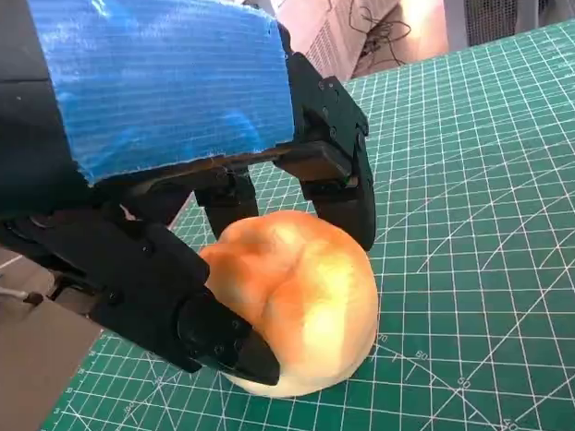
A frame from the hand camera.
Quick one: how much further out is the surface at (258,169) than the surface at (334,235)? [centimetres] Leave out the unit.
15.9
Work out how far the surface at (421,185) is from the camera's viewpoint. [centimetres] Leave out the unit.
19.7
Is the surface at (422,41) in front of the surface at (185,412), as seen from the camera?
no
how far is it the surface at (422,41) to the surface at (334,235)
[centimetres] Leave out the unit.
231.4
